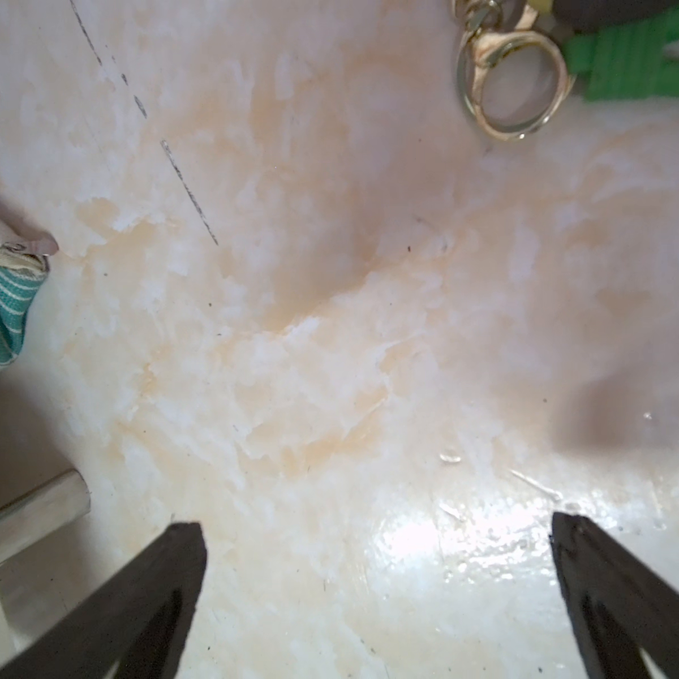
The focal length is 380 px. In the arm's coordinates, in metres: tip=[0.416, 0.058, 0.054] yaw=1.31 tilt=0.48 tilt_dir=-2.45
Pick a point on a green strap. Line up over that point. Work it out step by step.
Green strap: pixel (618, 55)
Where the gripper would land: (426, 464)
Gap right in the image: about 0.044 m
Gap up in the image: about 0.109 m
Image right, in the arm's axes = (cos(yaw), sin(yaw)) = (cos(1.31), sin(1.31)) = (0.258, 0.966)
Image up, in the arm's axes = (-sin(yaw), cos(yaw)) = (-0.966, 0.258)
Move = gap right * image right + gap up * image up = 0.044 * (0.258, 0.966) + 0.109 * (-0.966, 0.258) = (-0.094, 0.071) m
New position = tip + move = (0.416, 0.058) + (-0.094, 0.071) = (0.322, 0.129) m
Length of the move = sqrt((-0.094)^2 + 0.071^2) = 0.118 m
Lined up already (within 0.02 m)? 0.118 >= 0.02, so no
